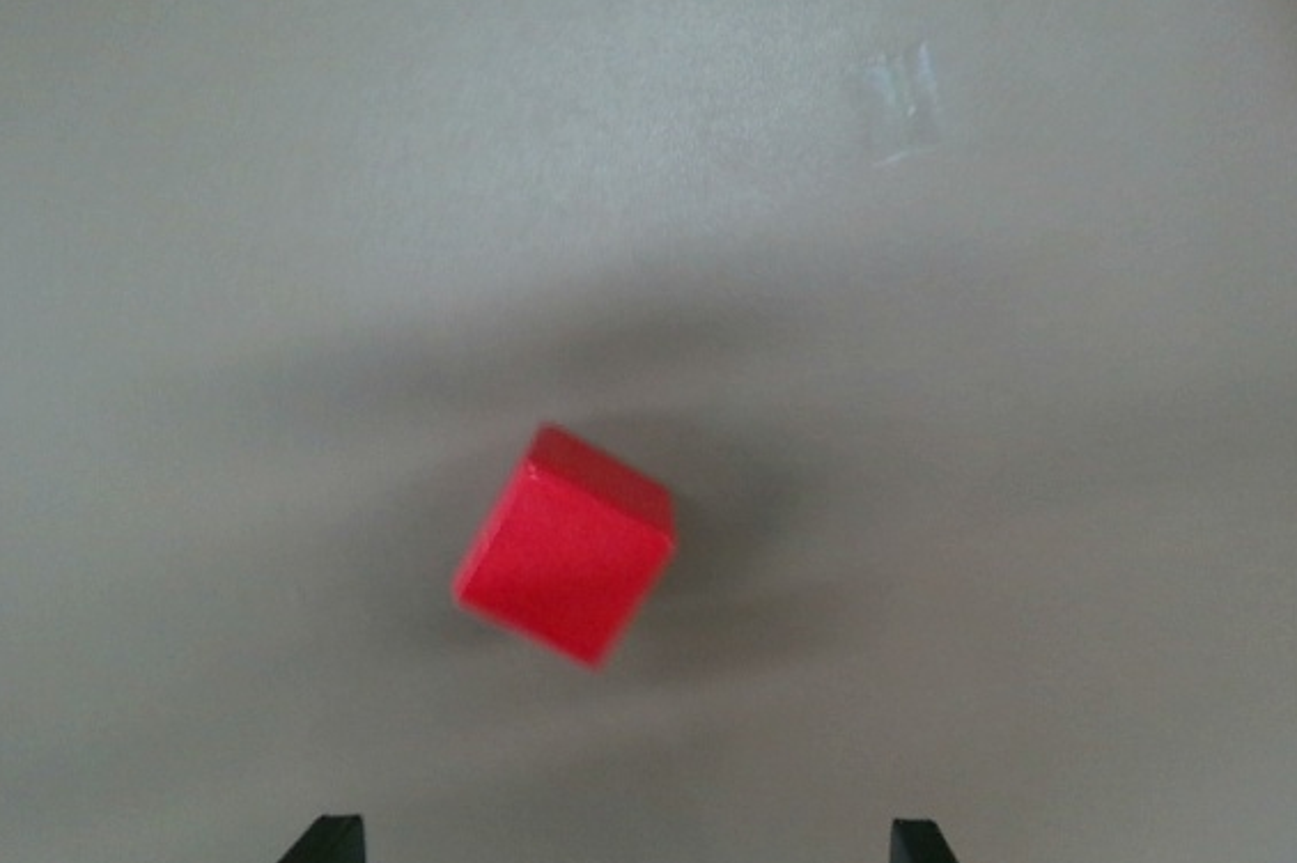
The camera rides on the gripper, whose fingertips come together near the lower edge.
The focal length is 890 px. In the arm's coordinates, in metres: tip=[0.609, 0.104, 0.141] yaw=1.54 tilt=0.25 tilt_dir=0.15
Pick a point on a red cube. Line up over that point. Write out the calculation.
Red cube: at (565, 561)
Where the gripper would land: (634, 606)
Error right in the picture ≈ -0.018 m
Error up in the picture ≈ 0.015 m
Picture right, in the arm's axes = (cos(yaw), sin(yaw)) = (cos(1.54), sin(1.54)) = (0.031, 1.000)
Picture up, in the arm's axes = (-sin(yaw), cos(yaw)) = (-1.000, 0.031)
Move = error right × picture right + error up × picture up = -0.018 × (0.031, 1.000) + 0.015 × (-1.000, 0.031) = (-0.016, -0.018) m
Goal = tip + move = (0.609, 0.104) + (-0.016, -0.018) = (0.593, 0.086) m
Distance to move = √((-0.016)² + (-0.018)²) = 0.024 m
Lined up to begin with (within 0.02 m)? 0.024 ≥ 0.02, so no
